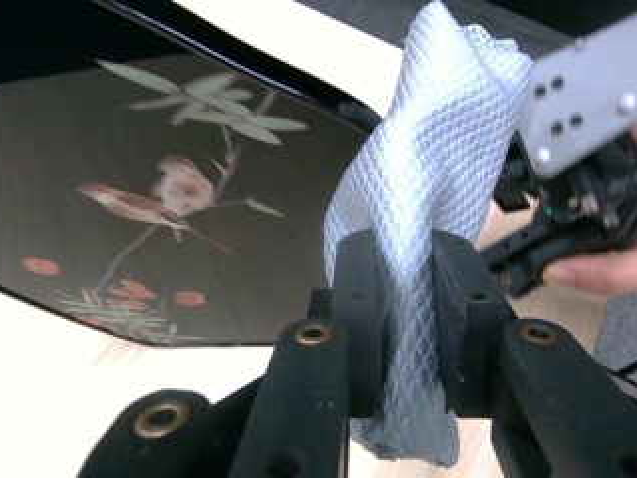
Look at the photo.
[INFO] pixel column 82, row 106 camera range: 5.1 inches.
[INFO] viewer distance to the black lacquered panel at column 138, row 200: 6.6 inches.
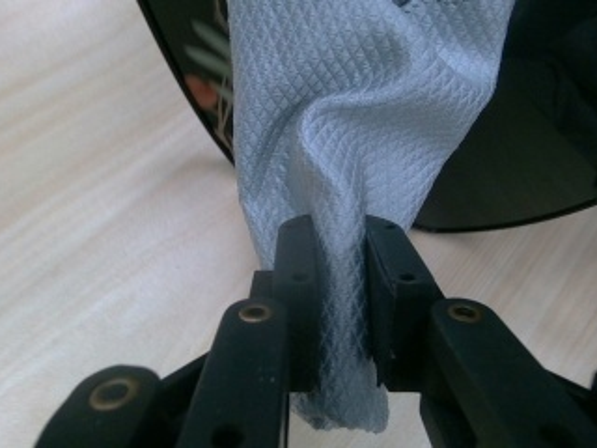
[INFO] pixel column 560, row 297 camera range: 8.5 inches.
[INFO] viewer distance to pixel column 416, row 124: 3.9 inches.
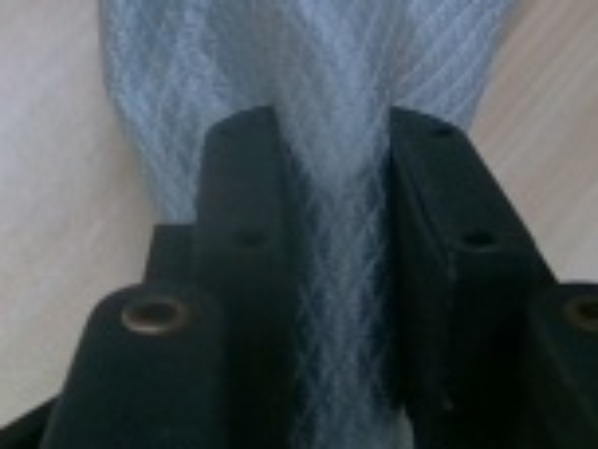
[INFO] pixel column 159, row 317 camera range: 2.8 inches.
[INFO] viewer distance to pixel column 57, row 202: 5.4 inches.
